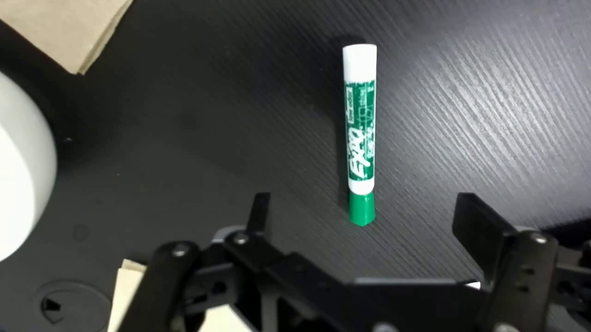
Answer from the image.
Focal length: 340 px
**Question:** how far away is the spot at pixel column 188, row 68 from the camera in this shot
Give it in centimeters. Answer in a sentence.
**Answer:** The distance from the camera to the spot at pixel column 188, row 68 is 19.8 cm.

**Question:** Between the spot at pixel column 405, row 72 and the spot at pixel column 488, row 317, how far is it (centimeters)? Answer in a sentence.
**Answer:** The spot at pixel column 488, row 317 and the spot at pixel column 405, row 72 are 15.8 cm apart.

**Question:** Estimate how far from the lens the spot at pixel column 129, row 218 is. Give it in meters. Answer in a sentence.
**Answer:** The depth of the spot at pixel column 129, row 218 is 0.247 m.

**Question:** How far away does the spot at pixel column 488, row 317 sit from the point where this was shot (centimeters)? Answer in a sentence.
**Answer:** The spot at pixel column 488, row 317 sits 7.3 cm from the camera.

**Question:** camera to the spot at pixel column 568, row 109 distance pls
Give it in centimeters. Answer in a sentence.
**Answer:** The spot at pixel column 568, row 109 has a depth from the camera of 21.3 cm.

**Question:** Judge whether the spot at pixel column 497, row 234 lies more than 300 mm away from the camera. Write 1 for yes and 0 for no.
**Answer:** 0

